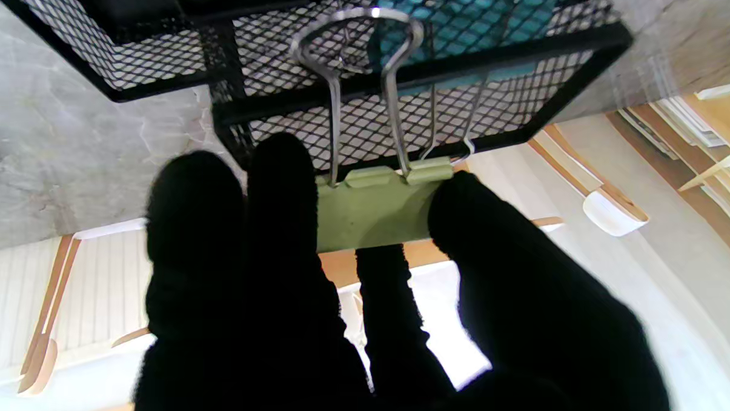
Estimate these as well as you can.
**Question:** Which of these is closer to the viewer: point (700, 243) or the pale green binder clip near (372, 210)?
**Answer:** pale green binder clip near (372, 210)

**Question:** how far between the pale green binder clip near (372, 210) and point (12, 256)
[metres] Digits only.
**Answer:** 0.412

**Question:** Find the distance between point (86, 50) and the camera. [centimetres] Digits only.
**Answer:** 11.4

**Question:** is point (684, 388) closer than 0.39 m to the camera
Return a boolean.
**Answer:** true

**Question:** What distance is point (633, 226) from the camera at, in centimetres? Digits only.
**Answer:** 31.7

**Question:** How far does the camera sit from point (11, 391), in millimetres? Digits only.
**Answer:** 255

